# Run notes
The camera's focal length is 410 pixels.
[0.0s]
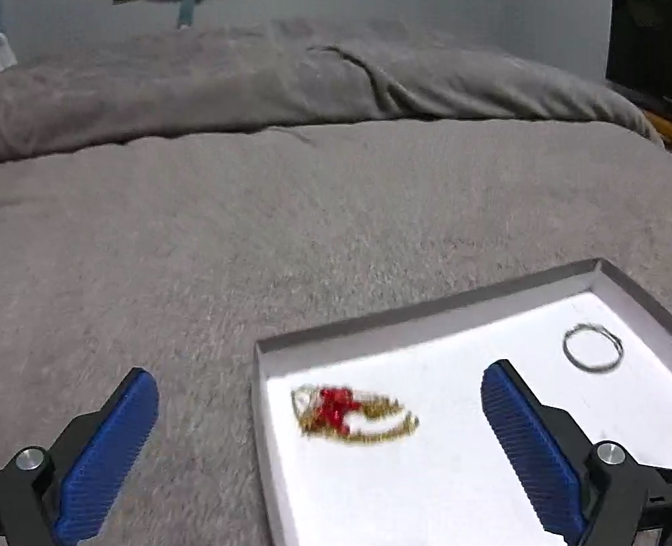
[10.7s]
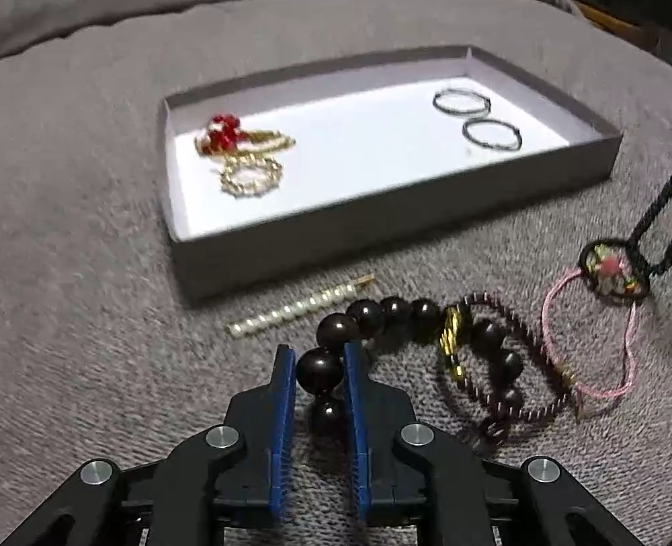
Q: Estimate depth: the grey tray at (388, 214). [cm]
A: 18.8
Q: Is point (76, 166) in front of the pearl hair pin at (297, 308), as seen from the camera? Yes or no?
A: no
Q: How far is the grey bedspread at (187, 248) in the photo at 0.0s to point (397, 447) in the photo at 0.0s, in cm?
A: 27.5
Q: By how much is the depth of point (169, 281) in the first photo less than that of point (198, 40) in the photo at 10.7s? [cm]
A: 13.5
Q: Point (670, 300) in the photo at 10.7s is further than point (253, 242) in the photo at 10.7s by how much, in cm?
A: 2.8
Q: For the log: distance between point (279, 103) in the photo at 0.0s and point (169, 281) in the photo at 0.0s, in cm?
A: 45.1
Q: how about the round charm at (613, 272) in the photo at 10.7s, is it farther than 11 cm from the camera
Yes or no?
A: yes
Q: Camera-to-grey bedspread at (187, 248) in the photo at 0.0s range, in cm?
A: 38.9
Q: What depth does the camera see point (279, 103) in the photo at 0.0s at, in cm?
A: 67.7
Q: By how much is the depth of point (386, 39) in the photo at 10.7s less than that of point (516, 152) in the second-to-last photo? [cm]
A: 14.4
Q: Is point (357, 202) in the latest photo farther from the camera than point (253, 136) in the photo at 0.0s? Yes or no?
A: no
